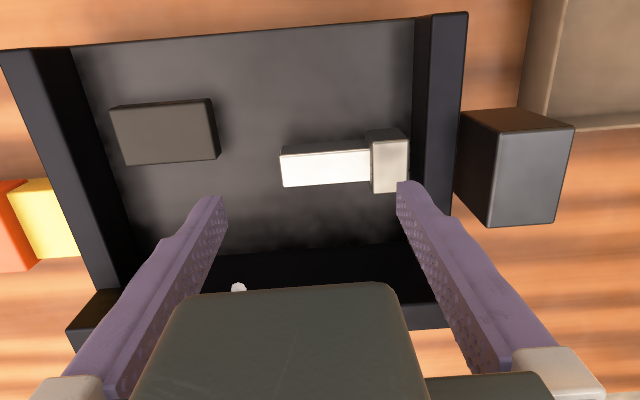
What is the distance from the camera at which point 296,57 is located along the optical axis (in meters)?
0.197

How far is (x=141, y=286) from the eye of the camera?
0.344 ft

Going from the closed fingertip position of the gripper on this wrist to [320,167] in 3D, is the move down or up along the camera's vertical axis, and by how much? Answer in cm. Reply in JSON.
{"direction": "up", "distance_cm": 2.1}

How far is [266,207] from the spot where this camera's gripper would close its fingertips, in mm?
74

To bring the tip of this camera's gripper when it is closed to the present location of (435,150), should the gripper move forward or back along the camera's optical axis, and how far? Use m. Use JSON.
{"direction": "forward", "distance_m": 0.022}

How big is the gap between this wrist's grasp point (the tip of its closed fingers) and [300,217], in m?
0.072

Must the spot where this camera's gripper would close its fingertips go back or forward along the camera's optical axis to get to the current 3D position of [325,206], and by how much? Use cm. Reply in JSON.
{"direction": "forward", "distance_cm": 6.8}

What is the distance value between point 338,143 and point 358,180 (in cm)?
2.6

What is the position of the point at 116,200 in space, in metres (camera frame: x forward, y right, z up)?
(0.225, -0.130, 0.000)

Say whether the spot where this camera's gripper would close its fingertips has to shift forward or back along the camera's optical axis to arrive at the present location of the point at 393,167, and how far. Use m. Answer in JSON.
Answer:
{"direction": "forward", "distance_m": 0.028}

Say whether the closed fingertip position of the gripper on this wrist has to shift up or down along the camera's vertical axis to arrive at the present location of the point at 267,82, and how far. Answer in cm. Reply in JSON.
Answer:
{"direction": "up", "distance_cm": 6.9}

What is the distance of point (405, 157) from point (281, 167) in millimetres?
70

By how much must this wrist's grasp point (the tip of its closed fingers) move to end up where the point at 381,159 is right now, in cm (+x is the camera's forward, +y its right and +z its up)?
(2.6, 3.8, 2.4)

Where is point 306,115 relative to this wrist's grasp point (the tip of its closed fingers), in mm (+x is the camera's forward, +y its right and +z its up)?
(42, -4, 52)

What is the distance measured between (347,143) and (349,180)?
22mm

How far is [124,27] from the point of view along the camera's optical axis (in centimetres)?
22.9

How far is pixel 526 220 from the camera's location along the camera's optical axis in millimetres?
176

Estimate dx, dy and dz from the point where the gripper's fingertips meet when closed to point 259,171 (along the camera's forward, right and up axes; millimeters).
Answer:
(57, -34, 20)

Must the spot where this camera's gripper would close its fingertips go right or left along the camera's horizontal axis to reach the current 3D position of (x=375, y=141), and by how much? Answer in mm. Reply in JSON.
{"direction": "right", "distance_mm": 34}

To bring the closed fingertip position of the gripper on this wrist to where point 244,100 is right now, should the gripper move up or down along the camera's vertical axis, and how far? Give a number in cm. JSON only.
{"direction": "up", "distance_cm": 6.0}
